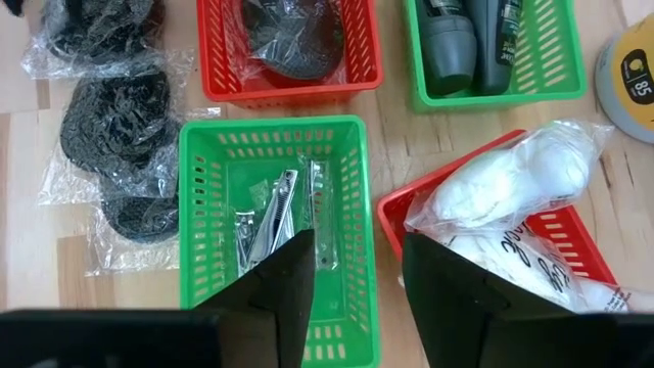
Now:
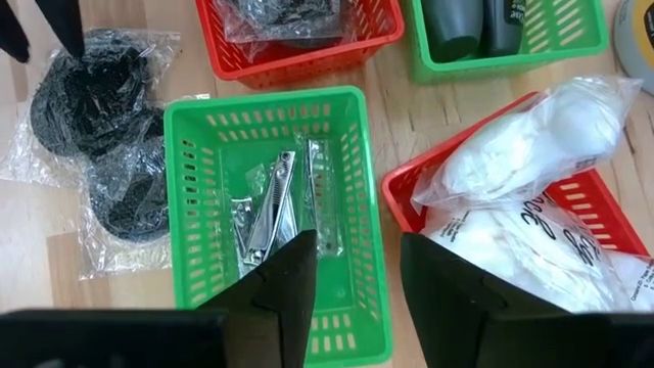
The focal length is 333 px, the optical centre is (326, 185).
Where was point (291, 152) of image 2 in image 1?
[294, 171]
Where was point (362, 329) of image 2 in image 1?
[352, 340]
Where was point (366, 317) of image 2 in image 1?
[356, 329]
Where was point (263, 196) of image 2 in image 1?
[265, 210]
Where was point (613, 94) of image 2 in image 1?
[586, 139]
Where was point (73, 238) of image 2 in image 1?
[82, 240]
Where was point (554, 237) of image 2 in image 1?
[529, 265]
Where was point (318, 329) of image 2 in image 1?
[311, 339]
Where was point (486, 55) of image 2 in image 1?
[478, 91]
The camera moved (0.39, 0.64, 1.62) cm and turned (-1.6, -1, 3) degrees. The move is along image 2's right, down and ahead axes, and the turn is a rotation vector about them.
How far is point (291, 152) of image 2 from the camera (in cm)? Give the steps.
In image 1: (294, 171)
Lens distortion: small
Corrected for the turn = (294, 171) rotated by (1.6, 1, -3) degrees = (299, 163)
Parallax in y = 163 - 152 = 11 px
Pixels from centre = 163 - 185 = -22 px
Depth = (focal length * move down - pixels from centre * move ahead) / parallax = (333 * 0.64 - (-22) * 1.62) / 11 = (213.12 - (-35.64)) / 11 = 248.76 / 11 = 22.6 cm
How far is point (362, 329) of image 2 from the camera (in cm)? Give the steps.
In image 1: (352, 340)
Lens distortion: small
Corrected for the turn = (352, 340) rotated by (1.6, 1, -3) degrees = (365, 327)
Parallax in x = 365 - 362 = 3 px, too small to triangulate
Depth ≈ 20.0 cm
